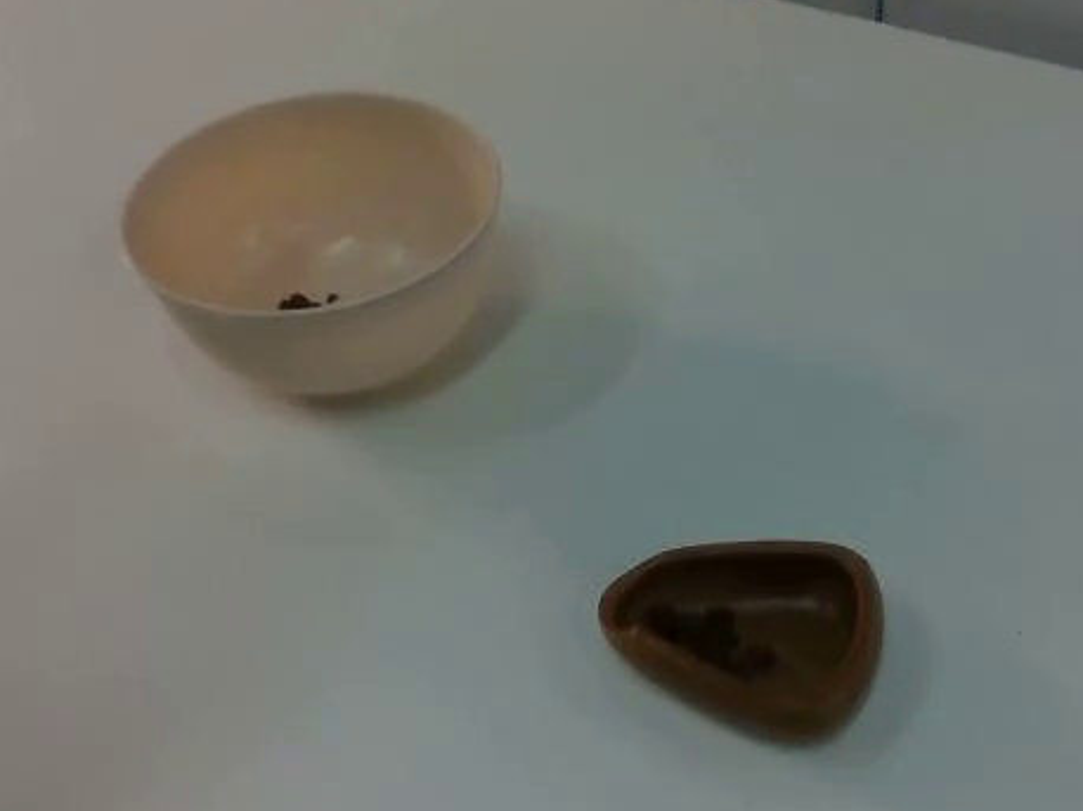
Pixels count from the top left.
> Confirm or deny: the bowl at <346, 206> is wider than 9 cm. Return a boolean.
True
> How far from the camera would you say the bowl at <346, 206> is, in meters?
It's 0.626 m away.
